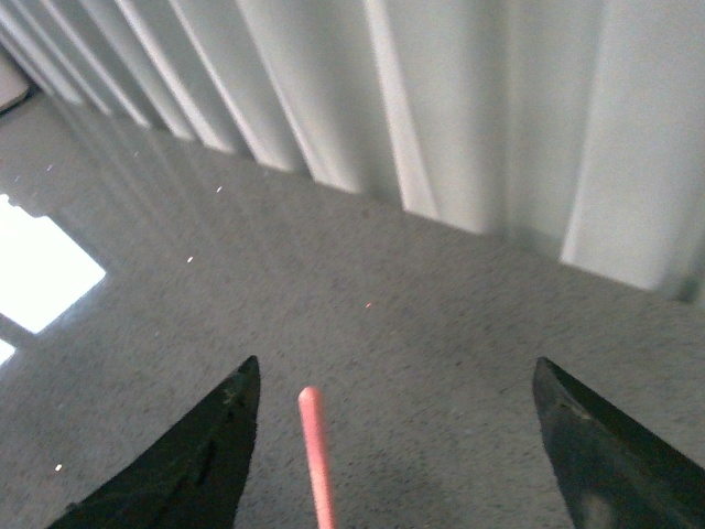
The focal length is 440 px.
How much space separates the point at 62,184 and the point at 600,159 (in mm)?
954

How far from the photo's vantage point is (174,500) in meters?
0.060

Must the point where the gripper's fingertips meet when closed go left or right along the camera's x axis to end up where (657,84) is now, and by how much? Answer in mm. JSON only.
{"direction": "right", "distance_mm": 174}

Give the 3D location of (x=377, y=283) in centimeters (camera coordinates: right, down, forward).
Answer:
(2.7, 1.5, 48.7)

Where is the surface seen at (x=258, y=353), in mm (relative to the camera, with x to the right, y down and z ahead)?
(-100, 88, 466)

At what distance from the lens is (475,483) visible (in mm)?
326

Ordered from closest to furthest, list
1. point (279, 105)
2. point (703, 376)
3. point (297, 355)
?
point (703, 376) < point (297, 355) < point (279, 105)

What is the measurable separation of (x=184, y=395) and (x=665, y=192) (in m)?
0.459

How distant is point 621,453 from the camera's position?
70mm

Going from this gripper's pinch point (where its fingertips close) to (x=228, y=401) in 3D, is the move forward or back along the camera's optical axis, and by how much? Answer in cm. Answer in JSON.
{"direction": "back", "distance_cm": 2.0}

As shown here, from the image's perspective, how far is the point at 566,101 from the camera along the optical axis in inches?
13.50

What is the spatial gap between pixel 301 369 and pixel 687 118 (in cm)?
36.5

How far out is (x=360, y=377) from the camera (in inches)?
16.32

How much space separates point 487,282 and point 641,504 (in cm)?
39.1

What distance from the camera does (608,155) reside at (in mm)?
314

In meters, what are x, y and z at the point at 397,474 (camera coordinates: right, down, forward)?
(0.035, 0.162, 0.346)

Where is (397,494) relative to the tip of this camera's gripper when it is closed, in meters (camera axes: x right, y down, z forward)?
(0.026, 0.150, 0.236)

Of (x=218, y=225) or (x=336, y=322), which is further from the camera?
(x=218, y=225)

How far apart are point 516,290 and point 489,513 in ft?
0.673

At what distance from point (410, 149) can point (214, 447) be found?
0.417 metres

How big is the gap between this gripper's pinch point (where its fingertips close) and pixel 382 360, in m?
0.327

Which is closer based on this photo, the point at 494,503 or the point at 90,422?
the point at 494,503

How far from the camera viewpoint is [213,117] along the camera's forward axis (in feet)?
2.184

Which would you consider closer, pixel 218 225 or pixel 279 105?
pixel 279 105

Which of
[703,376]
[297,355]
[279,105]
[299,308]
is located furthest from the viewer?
[279,105]

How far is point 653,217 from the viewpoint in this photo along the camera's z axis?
13.24 inches

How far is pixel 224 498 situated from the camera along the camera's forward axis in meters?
0.078
